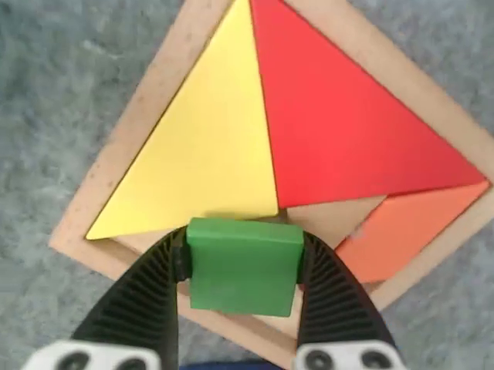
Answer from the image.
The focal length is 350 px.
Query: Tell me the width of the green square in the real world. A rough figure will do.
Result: 34 millimeters
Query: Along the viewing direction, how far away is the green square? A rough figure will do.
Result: 111 millimeters
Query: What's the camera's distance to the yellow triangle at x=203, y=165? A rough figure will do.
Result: 117 millimeters
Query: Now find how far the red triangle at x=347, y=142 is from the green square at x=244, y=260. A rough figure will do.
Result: 51 millimeters
